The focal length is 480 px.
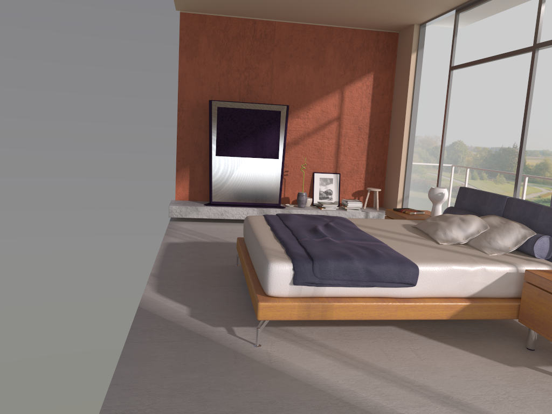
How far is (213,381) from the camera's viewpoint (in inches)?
107

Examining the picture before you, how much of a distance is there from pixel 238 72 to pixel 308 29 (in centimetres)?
130

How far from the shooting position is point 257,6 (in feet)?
21.9

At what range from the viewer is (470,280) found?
3.42 m

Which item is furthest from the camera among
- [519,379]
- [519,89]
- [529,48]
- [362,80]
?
[519,89]

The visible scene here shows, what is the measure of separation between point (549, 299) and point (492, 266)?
43 cm

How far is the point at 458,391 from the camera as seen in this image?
9.05 ft

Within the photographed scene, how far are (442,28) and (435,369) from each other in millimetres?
23078

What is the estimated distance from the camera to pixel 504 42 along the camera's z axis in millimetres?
21554

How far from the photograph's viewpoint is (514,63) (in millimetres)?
21445

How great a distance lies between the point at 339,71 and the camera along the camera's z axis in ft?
25.3

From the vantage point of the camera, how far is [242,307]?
3886mm

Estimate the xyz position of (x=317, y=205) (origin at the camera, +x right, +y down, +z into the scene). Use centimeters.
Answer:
(67, -3, 772)

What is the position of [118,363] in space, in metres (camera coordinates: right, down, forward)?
(-0.94, 0.94, 2.86)

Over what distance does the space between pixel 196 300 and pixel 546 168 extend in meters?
21.5

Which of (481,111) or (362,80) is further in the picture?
(481,111)

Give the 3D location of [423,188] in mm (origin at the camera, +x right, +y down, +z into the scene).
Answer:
(7422, -936, 24067)

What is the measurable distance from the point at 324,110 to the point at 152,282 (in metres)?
4.52

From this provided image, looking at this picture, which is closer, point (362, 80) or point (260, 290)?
point (260, 290)

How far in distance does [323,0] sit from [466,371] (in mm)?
4942

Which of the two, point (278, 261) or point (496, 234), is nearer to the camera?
point (278, 261)

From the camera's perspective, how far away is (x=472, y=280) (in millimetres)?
3421

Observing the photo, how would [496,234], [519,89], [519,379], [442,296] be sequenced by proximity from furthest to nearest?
[519,89] → [496,234] → [442,296] → [519,379]
